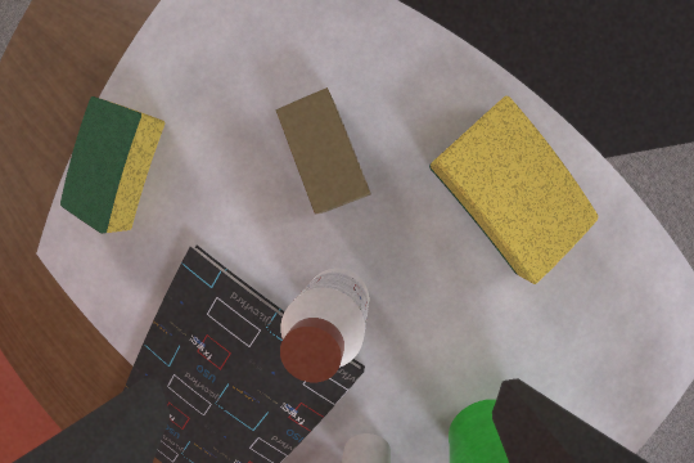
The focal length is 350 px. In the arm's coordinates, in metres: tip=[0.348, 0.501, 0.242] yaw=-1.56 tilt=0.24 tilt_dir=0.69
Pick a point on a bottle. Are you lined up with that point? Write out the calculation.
Bottle: pixel (324, 326)
Where the gripper would land: (364, 281)
Gap right in the picture ≈ -0.014 m
Gap up in the picture ≈ 0.000 m
Picture right, in the arm's axes = (cos(yaw), sin(yaw)) = (cos(-1.56), sin(-1.56)) = (0.011, -1.000)
Picture up, in the arm's axes = (-sin(yaw), cos(yaw)) = (1.000, 0.011)
Move = gap right × picture right + gap up × picture up = -0.014 × (0.011, -1.000) + 0.000 × (1.000, 0.011) = (0.000, 0.014) m
Target = tip + move = (0.348, 0.501) + (0.000, 0.014) = (0.348, 0.515) m
Length of the move = √(0.000² + 0.014²) = 0.014 m
Lined up (within 0.02 m)? 0.014 < 0.02, so yes
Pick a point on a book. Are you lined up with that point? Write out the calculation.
Book: pixel (228, 372)
Where the gripper would land: (364, 281)
Gap right in the picture ≈ -0.110 m
Gap up in the picture ≈ -0.081 m
Picture right, in the arm's axes = (cos(yaw), sin(yaw)) = (cos(-1.56), sin(-1.56)) = (0.011, -1.000)
Picture up, in the arm's axes = (-sin(yaw), cos(yaw)) = (1.000, 0.011)
Move = gap right × picture right + gap up × picture up = -0.110 × (0.011, -1.000) + (-0.081) × (1.000, 0.011) = (-0.082, 0.109) m
Target = tip + move = (0.348, 0.501) + (-0.082, 0.109) = (0.266, 0.610) m
Length of the move = √((-0.082)² + 0.109²) = 0.136 m
Lined up (within 0.02 m)? 0.136 ≥ 0.02, so no
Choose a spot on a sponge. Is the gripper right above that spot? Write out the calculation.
Sponge: pixel (516, 190)
Where the gripper would land: (364, 281)
Gap right in the picture ≈ 0.099 m
Gap up in the picture ≈ 0.067 m
Picture right, in the arm's axes = (cos(yaw), sin(yaw)) = (cos(-1.56), sin(-1.56)) = (0.011, -1.000)
Picture up, in the arm's axes = (-sin(yaw), cos(yaw)) = (1.000, 0.011)
Move = gap right × picture right + gap up × picture up = 0.099 × (0.011, -1.000) + 0.067 × (1.000, 0.011) = (0.068, -0.098) m
Target = tip + move = (0.348, 0.501) + (0.068, -0.098) = (0.416, 0.403) m
Length of the move = √(0.068² + (-0.098)²) = 0.119 m
Lined up (within 0.02 m)? 0.119 ≥ 0.02, so no
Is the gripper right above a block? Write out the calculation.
Block: pixel (323, 152)
Where the gripper would land: (364, 281)
Gap right in the picture ≈ -0.025 m
Gap up in the picture ≈ 0.089 m
Picture right, in the arm's axes = (cos(yaw), sin(yaw)) = (cos(-1.56), sin(-1.56)) = (0.011, -1.000)
Picture up, in the arm's axes = (-sin(yaw), cos(yaw)) = (1.000, 0.011)
Move = gap right × picture right + gap up × picture up = -0.025 × (0.011, -1.000) + 0.089 × (1.000, 0.011) = (0.089, 0.026) m
Target = tip + move = (0.348, 0.501) + (0.089, 0.026) = (0.437, 0.527) m
Length of the move = √(0.089² + 0.026²) = 0.093 m
Lined up (within 0.02 m)? 0.093 ≥ 0.02, so no
